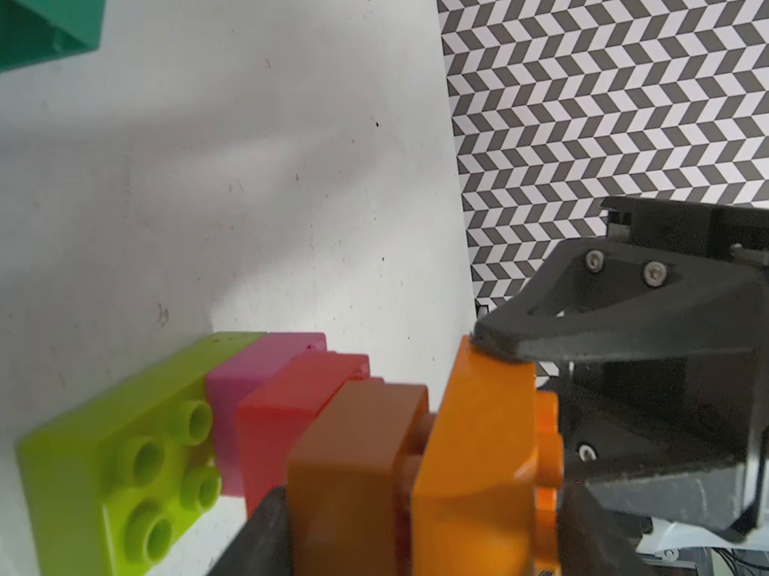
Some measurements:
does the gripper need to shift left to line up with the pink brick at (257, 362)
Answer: Yep.
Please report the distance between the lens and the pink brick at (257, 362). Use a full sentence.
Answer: The z-distance from the camera to the pink brick at (257, 362) is 13.3 centimeters.
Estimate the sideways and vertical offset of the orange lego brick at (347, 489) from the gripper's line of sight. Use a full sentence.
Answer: In the plane perpendicular to the gripper's axis, the tool must move to align with the orange lego brick at (347, 489) by 0.9 centimeters left and 1.5 centimeters up.
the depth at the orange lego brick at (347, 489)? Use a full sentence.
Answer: Seen from the camera, the orange lego brick at (347, 489) lies at a depth of 8.0 centimeters.
